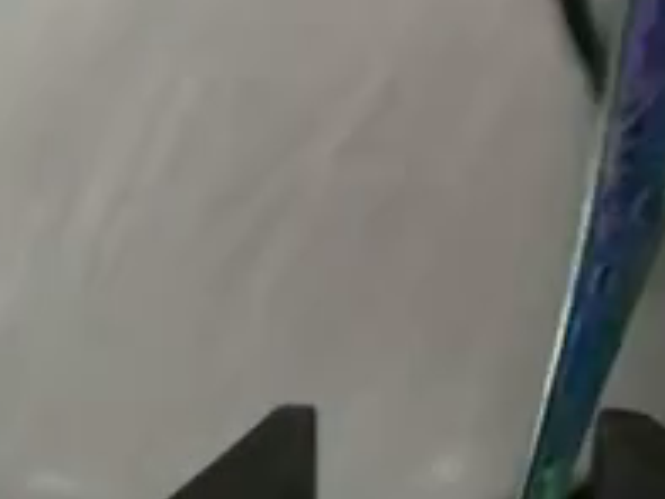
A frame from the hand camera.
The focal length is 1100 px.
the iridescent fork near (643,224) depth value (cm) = 12.6
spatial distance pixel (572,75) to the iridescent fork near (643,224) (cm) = 1.9
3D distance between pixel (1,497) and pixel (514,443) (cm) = 7.0
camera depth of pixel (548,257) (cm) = 13.2
